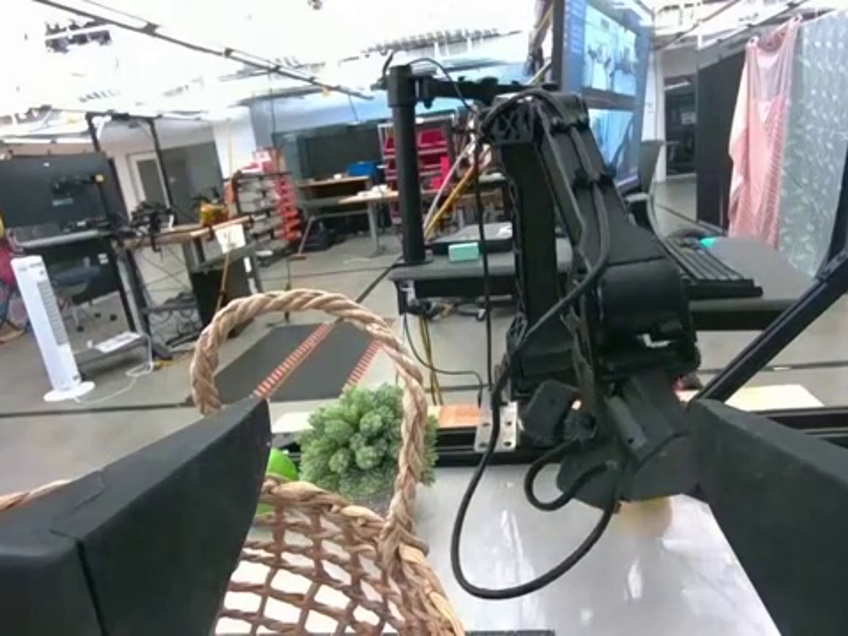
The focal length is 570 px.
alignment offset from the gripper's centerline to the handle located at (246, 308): 0.101 meters to the left / 0.033 meters down
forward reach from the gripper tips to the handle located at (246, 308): 0.169 meters
